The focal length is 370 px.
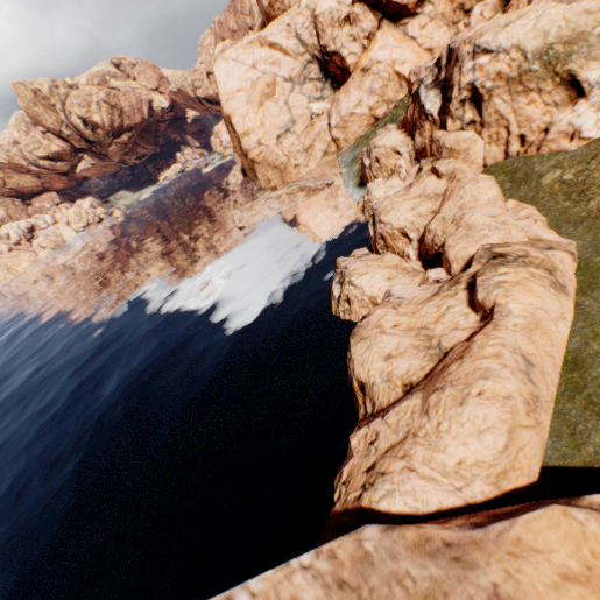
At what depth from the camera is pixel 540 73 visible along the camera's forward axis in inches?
751

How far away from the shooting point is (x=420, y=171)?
2545 centimetres

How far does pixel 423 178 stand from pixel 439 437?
2020cm

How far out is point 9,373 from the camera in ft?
150

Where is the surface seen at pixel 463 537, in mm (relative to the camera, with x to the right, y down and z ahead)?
(2758, 3964, 6410)

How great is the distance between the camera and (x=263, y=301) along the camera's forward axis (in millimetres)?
28956

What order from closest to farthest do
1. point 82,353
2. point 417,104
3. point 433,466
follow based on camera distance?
point 433,466
point 417,104
point 82,353

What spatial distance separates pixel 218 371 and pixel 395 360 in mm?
14814

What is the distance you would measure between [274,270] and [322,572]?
26.7 meters

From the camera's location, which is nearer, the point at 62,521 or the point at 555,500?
the point at 555,500

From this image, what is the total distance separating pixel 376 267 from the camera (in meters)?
21.3

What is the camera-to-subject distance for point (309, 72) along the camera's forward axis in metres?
57.9

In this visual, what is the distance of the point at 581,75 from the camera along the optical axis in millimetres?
18024

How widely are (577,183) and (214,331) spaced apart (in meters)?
24.6

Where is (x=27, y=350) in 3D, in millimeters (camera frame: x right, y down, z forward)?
(-33865, 5990, 49846)

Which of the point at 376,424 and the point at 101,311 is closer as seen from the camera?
the point at 376,424

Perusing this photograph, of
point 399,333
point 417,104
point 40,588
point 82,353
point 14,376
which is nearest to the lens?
point 399,333

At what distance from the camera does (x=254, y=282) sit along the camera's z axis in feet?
107

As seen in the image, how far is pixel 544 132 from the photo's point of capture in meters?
19.6

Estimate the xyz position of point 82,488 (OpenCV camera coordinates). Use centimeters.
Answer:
(-1186, 1023, 2229)

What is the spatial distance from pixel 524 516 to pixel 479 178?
55.0 feet

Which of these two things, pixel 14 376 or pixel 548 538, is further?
pixel 14 376

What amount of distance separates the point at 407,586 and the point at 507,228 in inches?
572
